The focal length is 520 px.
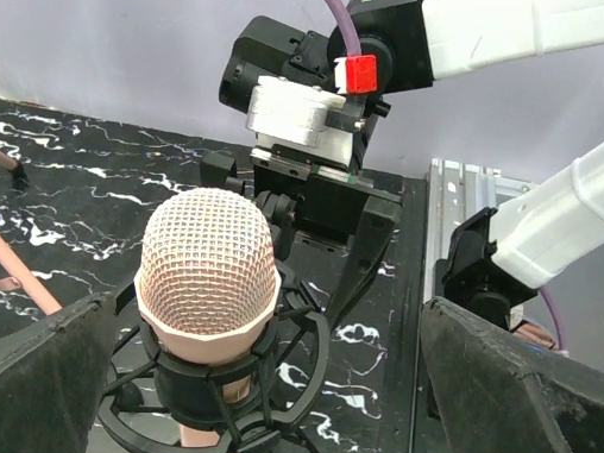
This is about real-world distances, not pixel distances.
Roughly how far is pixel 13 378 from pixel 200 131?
69.6 centimetres

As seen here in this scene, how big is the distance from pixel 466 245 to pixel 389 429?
185mm

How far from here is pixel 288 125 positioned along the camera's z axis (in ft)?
0.896

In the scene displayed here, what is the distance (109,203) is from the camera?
25.23 inches

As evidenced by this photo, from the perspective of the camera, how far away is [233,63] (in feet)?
1.244

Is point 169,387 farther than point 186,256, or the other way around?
point 169,387

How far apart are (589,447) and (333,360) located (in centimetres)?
46.2

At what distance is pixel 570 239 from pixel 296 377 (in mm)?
272

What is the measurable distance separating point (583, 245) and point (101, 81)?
26.25 inches

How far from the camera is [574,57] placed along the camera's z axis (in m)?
0.616

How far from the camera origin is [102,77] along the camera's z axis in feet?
2.477

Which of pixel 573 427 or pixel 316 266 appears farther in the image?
pixel 316 266

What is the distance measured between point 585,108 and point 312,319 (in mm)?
579

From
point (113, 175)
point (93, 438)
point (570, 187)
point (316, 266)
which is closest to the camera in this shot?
point (570, 187)

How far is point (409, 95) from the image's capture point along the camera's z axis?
0.695 meters

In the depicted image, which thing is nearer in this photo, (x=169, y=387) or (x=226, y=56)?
(x=169, y=387)

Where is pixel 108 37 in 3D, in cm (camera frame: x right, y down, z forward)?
(-26.6, -26.0, 70.0)

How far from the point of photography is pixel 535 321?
57.9 centimetres

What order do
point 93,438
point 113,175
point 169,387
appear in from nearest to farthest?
point 169,387 < point 93,438 < point 113,175

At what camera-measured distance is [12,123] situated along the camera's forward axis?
733 mm

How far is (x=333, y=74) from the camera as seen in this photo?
34.4cm

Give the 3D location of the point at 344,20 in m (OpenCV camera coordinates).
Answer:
(0.024, -0.118, 0.299)

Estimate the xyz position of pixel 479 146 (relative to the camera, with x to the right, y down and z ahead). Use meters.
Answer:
(0.248, -0.111, 0.735)
